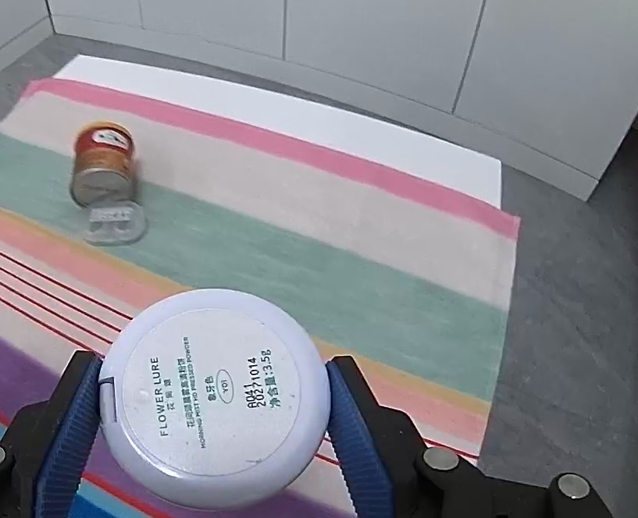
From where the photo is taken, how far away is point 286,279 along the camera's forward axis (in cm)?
37.8

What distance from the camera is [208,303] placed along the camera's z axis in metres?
0.12

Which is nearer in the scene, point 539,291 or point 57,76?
point 57,76

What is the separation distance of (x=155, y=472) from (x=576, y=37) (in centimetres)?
112.3

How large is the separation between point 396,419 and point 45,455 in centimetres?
6.7

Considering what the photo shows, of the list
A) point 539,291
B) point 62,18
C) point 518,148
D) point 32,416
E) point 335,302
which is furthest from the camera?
point 62,18

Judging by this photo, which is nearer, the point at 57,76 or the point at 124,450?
the point at 124,450

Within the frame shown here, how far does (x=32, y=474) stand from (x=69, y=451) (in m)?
0.01

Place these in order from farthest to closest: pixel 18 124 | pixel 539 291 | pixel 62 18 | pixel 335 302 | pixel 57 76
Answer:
pixel 62 18 → pixel 539 291 → pixel 57 76 → pixel 18 124 → pixel 335 302

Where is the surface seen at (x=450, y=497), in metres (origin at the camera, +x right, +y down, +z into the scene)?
(0.024, 0.039, 0.071)

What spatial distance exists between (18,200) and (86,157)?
0.10m

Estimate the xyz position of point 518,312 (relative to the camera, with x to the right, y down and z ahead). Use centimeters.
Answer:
(42.7, 11.2, 95.5)

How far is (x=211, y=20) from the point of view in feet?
3.92

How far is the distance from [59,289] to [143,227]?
8.8 centimetres

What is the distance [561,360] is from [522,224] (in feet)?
1.15

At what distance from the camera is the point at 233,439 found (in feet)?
0.32

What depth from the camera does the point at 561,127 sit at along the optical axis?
105.6 centimetres

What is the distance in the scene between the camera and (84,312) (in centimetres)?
33.5

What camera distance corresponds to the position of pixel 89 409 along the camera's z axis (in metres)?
0.09

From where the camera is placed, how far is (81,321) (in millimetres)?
331

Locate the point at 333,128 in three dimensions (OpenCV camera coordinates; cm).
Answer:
(1.8, -13.6, 49.4)

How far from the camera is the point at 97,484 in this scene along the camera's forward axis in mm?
265

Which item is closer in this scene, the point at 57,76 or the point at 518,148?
the point at 57,76
